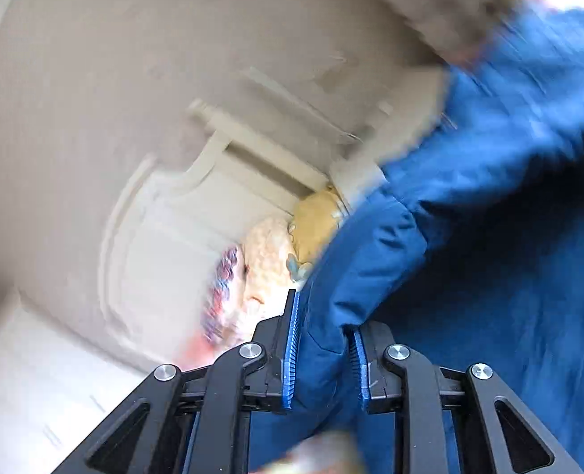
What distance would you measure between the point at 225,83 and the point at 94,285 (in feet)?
4.048

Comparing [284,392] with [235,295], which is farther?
[235,295]

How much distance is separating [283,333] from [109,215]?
1263 millimetres

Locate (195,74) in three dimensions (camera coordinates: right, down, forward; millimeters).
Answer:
(-349, -558, 797)

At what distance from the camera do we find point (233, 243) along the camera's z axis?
1096 mm

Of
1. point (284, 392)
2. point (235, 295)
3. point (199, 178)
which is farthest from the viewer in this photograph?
point (199, 178)

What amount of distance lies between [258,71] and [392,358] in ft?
3.138

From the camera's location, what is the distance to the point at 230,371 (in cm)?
7.0

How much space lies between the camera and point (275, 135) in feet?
3.026

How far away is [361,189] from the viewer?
0.705 m

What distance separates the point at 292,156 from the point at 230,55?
43.3 centimetres

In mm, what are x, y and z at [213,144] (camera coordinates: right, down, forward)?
(-278, -319, 904)

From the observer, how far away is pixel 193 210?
1026mm

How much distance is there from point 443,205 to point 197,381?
0.101 meters

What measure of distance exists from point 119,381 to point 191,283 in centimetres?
107.2

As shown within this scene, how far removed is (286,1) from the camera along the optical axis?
0.673 meters

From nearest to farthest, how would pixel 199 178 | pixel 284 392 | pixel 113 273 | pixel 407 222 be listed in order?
pixel 284 392
pixel 407 222
pixel 199 178
pixel 113 273

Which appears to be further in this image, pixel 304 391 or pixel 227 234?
pixel 227 234

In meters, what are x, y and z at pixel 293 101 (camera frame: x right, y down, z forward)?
(-0.003, -0.462, 0.861)

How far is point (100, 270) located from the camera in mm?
1130

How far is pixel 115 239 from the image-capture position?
1054mm

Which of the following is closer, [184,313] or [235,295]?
[235,295]

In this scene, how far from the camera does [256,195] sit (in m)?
1.008
